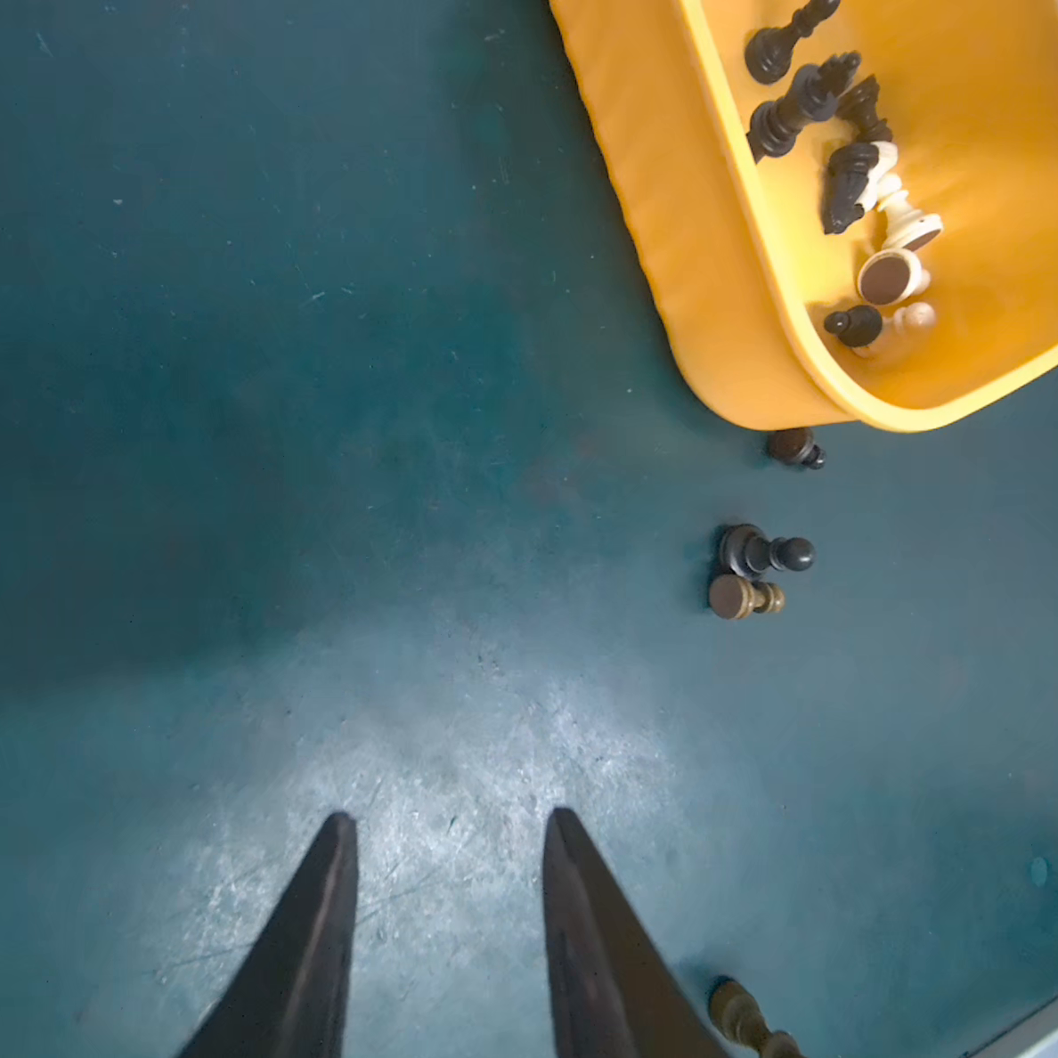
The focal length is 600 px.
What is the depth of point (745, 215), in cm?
17.1
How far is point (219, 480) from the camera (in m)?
0.18
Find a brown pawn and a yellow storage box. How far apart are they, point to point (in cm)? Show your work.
Brown pawn: at (736, 595), depth ~ 21.7 cm
Yellow storage box: at (986, 109), depth ~ 23.0 cm
Difference across the image ~ 20.2 cm
Depth difference = 23.0 - 21.7 = 1.3 cm
Distance = sqrt(difference across the image**2 + depth difference**2) = sqrt(20.2**2 + 1.3**2) = 20.2 cm
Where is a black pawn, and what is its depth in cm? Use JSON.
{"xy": [772, 42], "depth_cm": 23.7}
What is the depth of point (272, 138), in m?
0.19
